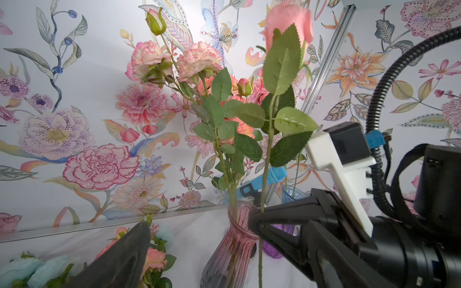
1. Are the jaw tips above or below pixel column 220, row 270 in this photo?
above
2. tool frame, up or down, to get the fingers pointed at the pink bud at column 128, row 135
down
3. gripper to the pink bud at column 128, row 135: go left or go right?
left
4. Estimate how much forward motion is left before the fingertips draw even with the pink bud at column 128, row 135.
33.3 cm
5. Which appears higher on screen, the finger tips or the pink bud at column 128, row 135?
the pink bud at column 128, row 135
